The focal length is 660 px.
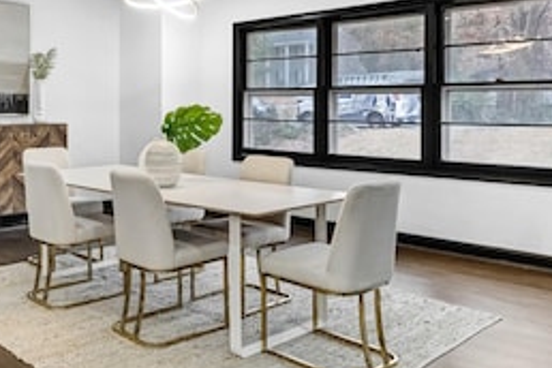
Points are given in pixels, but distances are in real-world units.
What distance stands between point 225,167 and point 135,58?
1.57 meters

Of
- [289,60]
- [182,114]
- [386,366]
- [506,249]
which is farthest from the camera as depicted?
[289,60]

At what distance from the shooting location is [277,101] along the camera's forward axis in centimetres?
675

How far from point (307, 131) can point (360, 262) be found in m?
3.57

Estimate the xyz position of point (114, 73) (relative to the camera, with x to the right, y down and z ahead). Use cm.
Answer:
(-185, -126, 725)

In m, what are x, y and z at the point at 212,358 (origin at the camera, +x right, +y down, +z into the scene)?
(-0.32, 0.82, 3.27)

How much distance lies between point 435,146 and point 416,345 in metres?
2.46

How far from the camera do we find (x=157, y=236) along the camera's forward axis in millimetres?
3263

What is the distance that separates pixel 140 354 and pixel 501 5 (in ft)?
12.5

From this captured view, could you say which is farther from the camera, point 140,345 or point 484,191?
point 484,191

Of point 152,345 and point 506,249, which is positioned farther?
point 506,249

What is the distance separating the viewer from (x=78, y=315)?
375cm

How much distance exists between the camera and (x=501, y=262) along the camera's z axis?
5408 millimetres

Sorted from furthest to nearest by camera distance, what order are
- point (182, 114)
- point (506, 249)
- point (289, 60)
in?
point (289, 60) > point (506, 249) > point (182, 114)

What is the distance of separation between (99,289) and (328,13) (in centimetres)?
336

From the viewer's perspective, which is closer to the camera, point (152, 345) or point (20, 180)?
point (152, 345)

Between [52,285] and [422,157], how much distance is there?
10.5 ft

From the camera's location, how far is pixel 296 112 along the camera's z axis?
21.7 feet

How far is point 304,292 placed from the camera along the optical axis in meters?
4.44

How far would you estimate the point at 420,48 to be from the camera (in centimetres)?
567

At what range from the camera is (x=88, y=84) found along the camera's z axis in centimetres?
702

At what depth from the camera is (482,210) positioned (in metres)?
5.45

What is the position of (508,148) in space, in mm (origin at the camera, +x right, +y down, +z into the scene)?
(1724, -300, 5346)
